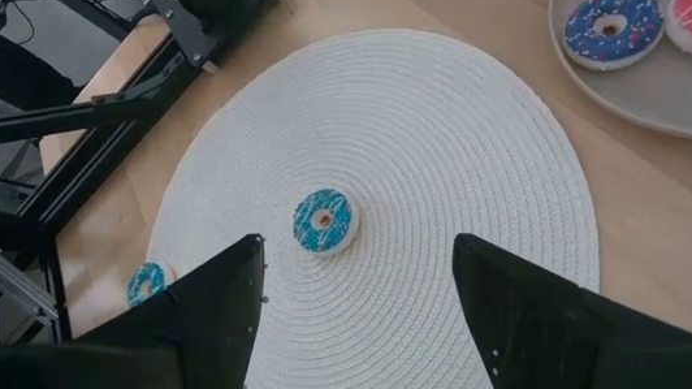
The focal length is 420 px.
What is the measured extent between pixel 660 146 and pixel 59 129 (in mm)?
506

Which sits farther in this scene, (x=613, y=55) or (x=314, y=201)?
(x=314, y=201)

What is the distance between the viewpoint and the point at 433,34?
325 millimetres

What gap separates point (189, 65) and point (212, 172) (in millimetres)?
138

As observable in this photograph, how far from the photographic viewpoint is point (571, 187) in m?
0.246

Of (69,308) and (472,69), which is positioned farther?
(69,308)

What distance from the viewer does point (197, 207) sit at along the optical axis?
0.396m

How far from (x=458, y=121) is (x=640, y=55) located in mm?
106

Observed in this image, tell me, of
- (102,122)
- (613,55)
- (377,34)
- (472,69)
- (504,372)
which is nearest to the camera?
(504,372)

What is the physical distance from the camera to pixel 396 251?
28.7cm

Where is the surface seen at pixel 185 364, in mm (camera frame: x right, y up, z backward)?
(-22, -24, -58)

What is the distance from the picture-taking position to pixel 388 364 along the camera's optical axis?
0.873 ft

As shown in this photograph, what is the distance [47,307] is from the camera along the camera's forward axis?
1.479 feet

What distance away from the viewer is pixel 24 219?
0.483 m

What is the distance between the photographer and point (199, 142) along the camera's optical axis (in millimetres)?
423

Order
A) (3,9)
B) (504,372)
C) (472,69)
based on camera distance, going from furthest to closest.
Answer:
(3,9)
(472,69)
(504,372)

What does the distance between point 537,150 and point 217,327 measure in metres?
0.243

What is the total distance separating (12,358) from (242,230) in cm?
33.2

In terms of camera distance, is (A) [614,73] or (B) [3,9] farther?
(B) [3,9]

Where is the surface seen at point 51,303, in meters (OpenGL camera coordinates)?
(-0.328, -0.122, -0.453)

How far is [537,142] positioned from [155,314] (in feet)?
0.831

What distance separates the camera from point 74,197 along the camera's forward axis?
48.9 cm

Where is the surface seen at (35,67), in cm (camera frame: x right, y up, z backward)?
(-137.7, 56.5, -178.3)
